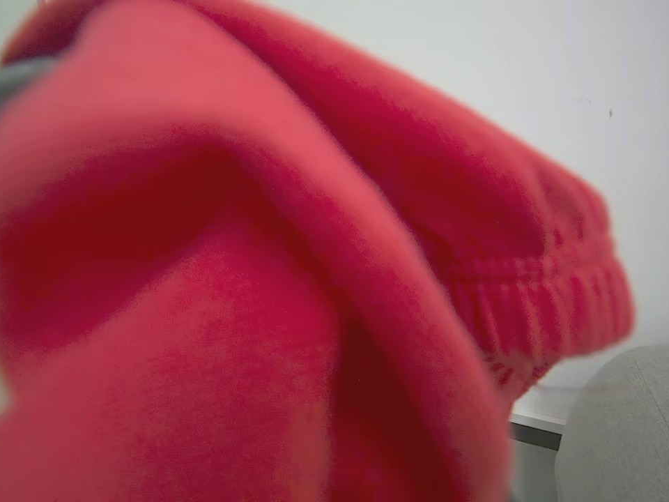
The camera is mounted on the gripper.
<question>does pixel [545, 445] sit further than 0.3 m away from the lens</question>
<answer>Yes</answer>
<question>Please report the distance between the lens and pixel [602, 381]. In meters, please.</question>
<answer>0.428 m</answer>
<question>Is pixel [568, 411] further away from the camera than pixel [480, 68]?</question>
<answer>Yes</answer>
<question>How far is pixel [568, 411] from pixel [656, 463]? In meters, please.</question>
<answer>0.377 m</answer>
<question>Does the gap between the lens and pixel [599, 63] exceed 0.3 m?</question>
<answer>Yes</answer>
